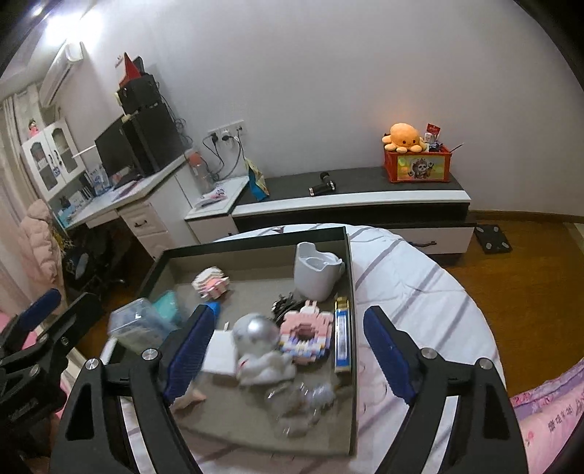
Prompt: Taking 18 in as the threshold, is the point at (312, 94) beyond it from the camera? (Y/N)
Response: Y.

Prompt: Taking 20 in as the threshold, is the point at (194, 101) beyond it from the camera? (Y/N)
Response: Y.

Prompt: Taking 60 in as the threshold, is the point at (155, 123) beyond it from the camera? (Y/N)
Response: N.

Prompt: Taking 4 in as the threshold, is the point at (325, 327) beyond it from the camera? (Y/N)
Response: Y.

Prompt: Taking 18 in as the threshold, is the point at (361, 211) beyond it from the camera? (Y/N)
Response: Y.

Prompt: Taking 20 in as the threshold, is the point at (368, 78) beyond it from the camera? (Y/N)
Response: Y.

